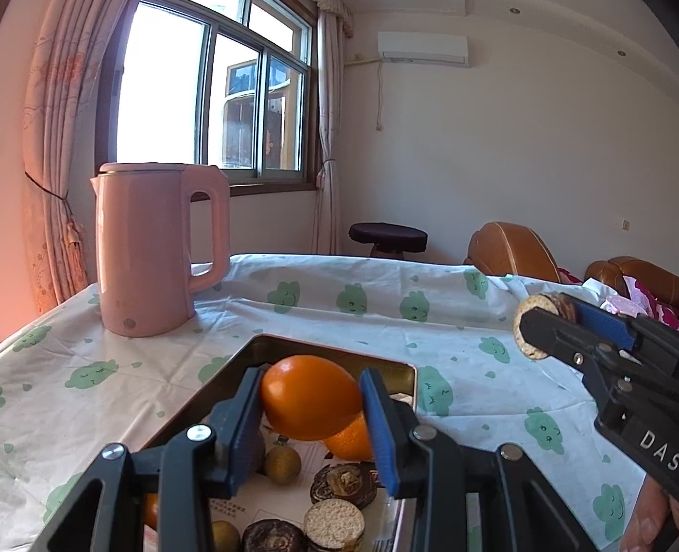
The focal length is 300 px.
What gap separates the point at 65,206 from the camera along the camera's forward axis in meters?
0.56

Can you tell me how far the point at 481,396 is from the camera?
0.852ft

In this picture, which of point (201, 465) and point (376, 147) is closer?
point (201, 465)

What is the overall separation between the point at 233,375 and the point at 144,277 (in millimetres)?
181

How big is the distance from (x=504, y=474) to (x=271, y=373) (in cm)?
8.5

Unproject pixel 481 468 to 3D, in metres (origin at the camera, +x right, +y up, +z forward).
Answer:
(0.041, -0.051, 0.062)

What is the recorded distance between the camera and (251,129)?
166.2 cm

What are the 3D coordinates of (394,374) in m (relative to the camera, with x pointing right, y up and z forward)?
(0.048, -0.084, 0.242)

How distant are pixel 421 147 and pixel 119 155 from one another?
2.21 meters

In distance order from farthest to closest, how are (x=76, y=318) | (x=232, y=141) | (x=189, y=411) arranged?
(x=232, y=141) → (x=76, y=318) → (x=189, y=411)

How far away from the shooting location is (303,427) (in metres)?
0.09

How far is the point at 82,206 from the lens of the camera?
689mm

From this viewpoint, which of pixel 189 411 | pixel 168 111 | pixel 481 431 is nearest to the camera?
pixel 189 411

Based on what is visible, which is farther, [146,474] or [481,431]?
[481,431]

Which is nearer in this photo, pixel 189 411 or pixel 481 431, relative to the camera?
pixel 189 411

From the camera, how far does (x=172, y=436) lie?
146mm

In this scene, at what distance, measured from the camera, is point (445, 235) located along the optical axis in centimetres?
244.7

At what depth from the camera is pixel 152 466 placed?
5.6 cm

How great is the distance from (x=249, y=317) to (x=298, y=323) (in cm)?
6.7

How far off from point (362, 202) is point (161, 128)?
5.995 ft

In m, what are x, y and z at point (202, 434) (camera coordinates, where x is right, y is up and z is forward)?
(-0.038, -0.044, 0.068)

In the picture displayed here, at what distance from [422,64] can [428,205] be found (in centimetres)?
131.2

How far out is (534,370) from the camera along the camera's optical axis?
0.990 ft
